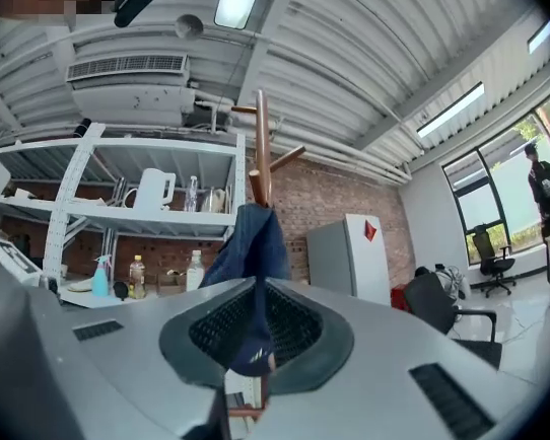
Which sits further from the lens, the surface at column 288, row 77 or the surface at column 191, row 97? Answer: The surface at column 288, row 77.
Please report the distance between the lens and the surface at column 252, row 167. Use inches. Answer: 64.8 in.
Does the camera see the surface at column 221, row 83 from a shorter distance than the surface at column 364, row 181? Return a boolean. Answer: True
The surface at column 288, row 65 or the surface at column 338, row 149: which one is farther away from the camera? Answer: The surface at column 338, row 149.
